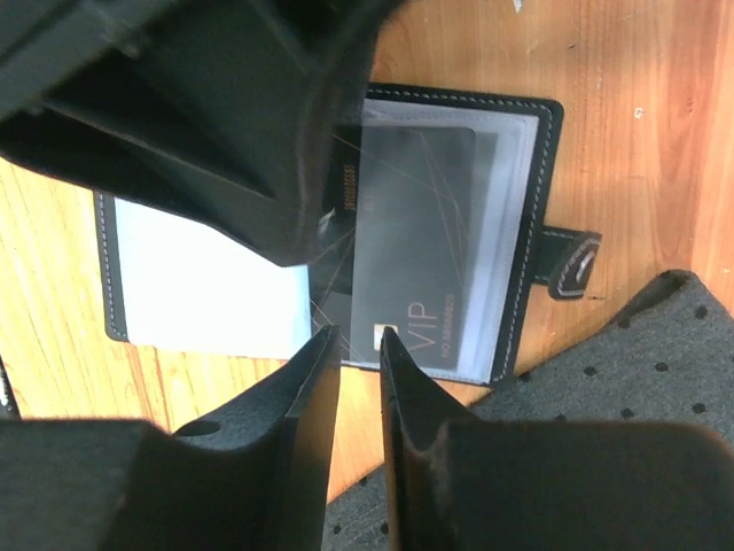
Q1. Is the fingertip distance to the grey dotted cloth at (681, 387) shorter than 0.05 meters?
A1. No

